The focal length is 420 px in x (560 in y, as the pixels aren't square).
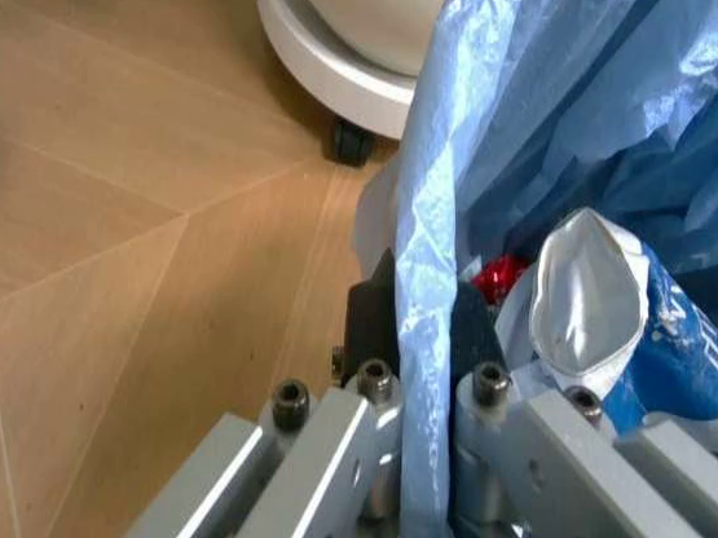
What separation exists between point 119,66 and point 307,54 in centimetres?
25.2

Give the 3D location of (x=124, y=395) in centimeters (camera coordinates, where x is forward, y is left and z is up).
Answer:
(40.0, 22.0, -8.9)

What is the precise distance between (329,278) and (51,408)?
0.274 m

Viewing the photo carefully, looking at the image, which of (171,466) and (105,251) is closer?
(171,466)

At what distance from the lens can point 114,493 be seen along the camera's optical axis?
0.373 m

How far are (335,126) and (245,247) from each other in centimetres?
14.9

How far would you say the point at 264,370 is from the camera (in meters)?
0.425

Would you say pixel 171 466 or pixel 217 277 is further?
pixel 217 277

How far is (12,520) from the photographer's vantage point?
14.04 inches

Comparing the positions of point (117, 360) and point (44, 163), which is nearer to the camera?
point (117, 360)

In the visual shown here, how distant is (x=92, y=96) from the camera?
0.504 meters

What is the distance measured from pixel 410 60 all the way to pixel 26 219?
412mm

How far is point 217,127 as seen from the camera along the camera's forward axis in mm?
515

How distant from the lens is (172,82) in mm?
528

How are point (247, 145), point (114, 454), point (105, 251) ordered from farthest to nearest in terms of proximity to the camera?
point (247, 145), point (105, 251), point (114, 454)

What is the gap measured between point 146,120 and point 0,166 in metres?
0.147

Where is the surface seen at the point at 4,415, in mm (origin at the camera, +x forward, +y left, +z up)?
(381, 316, -98)

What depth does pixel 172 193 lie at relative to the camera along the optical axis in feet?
1.566

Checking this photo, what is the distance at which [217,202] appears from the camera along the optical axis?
18.92 inches

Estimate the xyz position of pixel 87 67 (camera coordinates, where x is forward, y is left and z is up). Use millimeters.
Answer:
(516, 328, 182)

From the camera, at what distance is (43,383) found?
15.53 inches

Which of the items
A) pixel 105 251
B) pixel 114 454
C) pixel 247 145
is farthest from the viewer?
pixel 247 145

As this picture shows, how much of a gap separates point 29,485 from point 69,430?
4.1 centimetres
